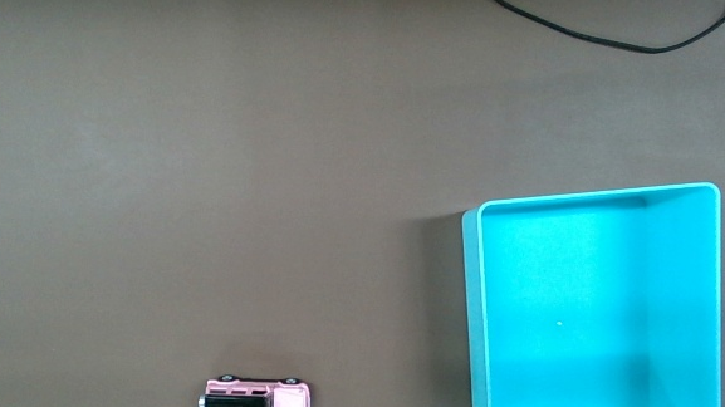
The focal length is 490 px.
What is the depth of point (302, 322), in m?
0.60
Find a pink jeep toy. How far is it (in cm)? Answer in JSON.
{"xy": [238, 403], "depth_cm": 56.1}
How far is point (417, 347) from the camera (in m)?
0.60
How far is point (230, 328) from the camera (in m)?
0.60
